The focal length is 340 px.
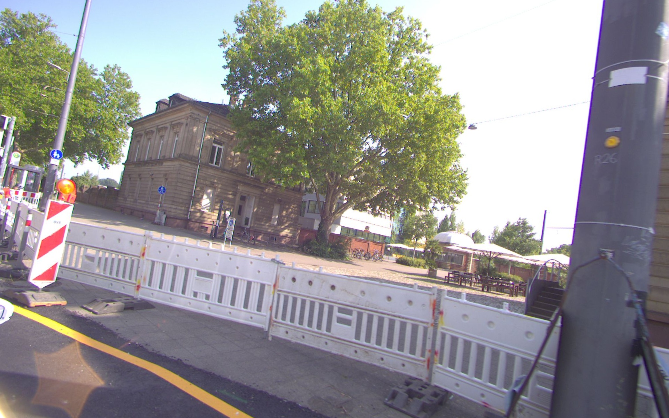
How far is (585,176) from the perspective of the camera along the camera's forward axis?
2.48m

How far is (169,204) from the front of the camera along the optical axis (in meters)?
27.7

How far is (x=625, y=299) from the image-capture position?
86.9 inches

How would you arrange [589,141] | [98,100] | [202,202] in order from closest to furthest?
[589,141] < [202,202] < [98,100]

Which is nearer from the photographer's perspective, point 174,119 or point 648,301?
point 648,301

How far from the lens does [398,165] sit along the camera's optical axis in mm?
26499

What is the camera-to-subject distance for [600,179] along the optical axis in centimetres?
241

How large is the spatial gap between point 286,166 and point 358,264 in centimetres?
868

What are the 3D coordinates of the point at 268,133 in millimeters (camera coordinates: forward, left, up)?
(24907, 4859, 5907)

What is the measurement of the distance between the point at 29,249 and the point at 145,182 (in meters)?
28.4

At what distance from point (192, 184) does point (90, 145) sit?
25039 millimetres

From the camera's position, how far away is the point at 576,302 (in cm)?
985

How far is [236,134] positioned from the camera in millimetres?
26006

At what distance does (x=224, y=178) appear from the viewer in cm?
3007

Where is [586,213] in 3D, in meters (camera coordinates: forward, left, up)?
(2.46, -1.79, 0.04)

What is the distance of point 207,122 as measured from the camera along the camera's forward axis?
28.8 meters

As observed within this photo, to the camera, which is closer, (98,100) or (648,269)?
(648,269)

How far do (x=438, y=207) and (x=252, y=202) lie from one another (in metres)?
17.1

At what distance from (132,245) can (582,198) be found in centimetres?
569

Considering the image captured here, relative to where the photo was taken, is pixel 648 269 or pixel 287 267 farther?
pixel 287 267

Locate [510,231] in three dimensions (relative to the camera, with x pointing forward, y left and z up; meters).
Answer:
(42.84, -21.70, -1.59)

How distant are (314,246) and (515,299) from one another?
15920 mm

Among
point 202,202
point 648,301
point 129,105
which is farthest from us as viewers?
point 129,105
